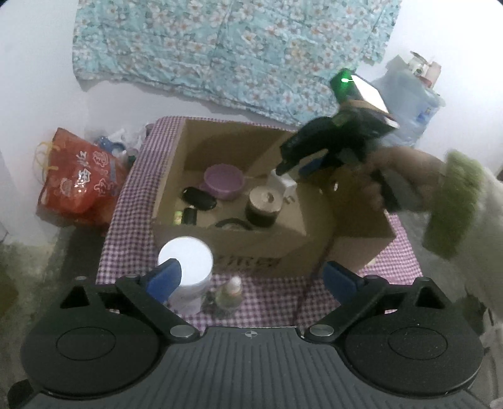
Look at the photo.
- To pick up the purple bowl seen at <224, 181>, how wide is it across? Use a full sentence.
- To fit around the purple bowl seen at <224, 181>, the fingers should spread 0.071 m.
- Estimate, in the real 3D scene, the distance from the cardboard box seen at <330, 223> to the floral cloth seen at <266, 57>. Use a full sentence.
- The straight-line distance between the cardboard box seen at <330, 223> and the floral cloth seen at <266, 57> is 0.750 m.
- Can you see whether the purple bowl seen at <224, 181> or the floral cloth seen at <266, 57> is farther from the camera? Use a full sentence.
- Comparing the purple bowl seen at <224, 181> with the floral cloth seen at <266, 57>, the object at greater depth is the floral cloth.
